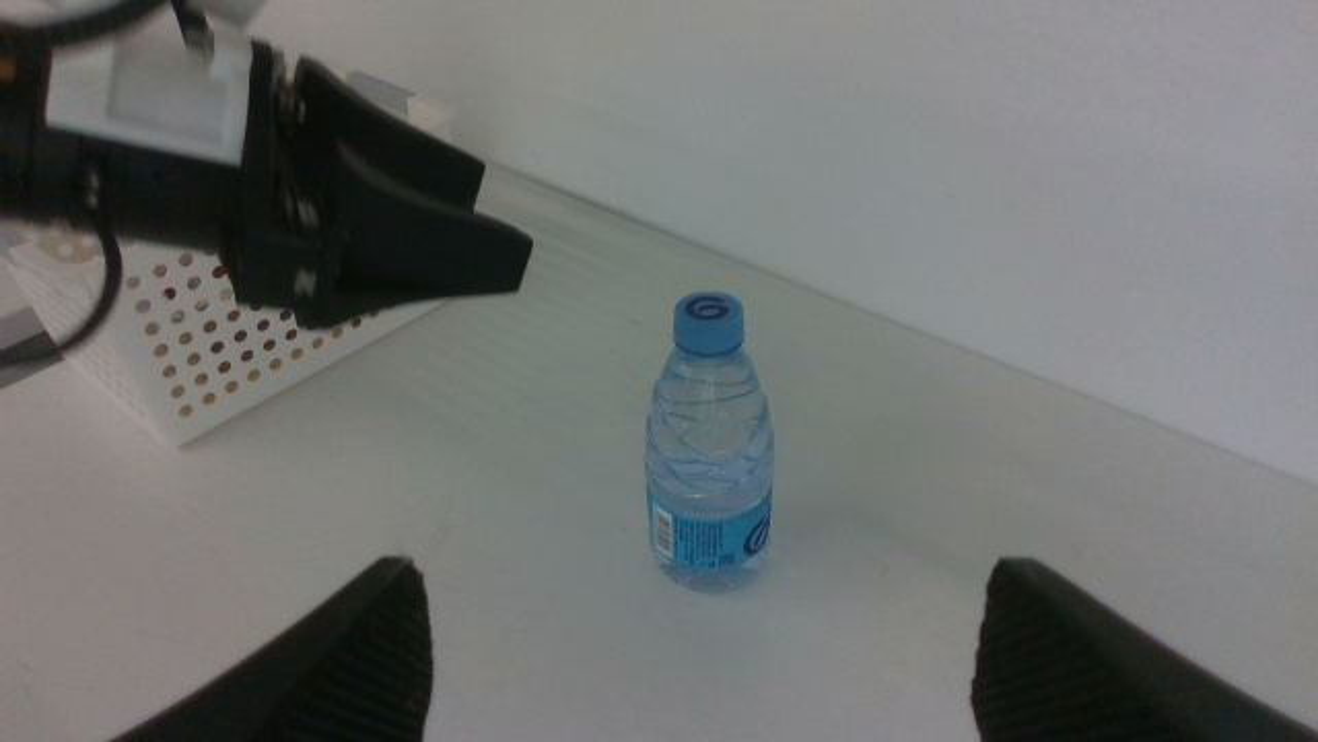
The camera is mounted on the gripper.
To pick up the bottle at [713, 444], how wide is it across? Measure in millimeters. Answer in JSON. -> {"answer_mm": 62}
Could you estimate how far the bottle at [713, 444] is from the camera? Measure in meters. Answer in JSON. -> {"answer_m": 0.437}
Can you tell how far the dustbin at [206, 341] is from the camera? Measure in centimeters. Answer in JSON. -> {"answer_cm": 56.0}
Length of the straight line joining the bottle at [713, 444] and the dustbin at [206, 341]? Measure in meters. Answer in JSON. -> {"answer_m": 0.325}
